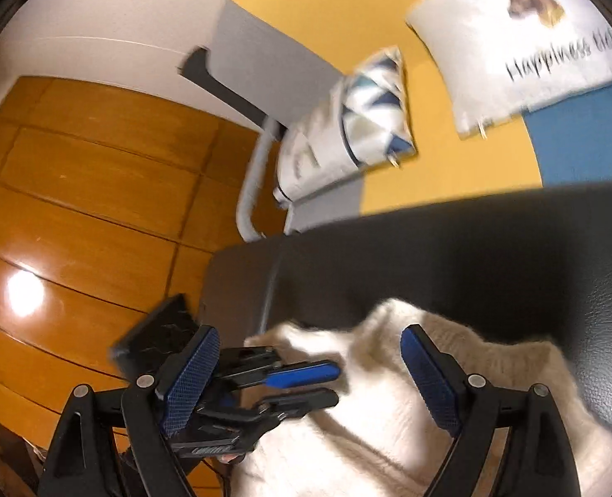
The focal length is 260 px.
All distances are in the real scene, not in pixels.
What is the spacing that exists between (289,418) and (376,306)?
0.338 ft

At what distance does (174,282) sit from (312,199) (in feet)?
2.663

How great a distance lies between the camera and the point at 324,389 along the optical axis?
14.0 centimetres

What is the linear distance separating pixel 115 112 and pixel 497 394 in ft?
5.475

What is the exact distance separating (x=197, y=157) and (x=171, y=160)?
146 mm

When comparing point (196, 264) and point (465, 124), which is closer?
point (465, 124)

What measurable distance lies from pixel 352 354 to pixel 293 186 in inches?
23.52

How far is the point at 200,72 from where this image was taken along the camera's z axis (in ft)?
2.657

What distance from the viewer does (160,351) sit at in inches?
5.99

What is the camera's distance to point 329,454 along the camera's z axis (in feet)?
0.427

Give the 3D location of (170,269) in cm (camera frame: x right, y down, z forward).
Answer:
(-65.8, 9.7, 110.8)

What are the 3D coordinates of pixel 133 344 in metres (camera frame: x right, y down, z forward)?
(-0.114, 0.062, 0.131)

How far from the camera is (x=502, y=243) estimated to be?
0.364 feet

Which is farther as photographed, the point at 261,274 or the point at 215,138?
the point at 215,138

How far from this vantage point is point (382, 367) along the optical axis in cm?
13.5

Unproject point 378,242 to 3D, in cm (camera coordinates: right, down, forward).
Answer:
(5.9, -0.5, 20.3)

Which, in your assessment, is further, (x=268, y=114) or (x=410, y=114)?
(x=268, y=114)

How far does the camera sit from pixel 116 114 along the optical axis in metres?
0.978

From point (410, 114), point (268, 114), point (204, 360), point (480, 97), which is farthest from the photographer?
point (268, 114)

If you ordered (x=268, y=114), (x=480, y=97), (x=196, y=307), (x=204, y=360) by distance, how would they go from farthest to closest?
(x=196, y=307) → (x=268, y=114) → (x=480, y=97) → (x=204, y=360)

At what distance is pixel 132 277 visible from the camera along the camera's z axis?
1007 millimetres

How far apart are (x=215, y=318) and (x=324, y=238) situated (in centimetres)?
51.5

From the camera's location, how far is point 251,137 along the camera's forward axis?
4.586 ft
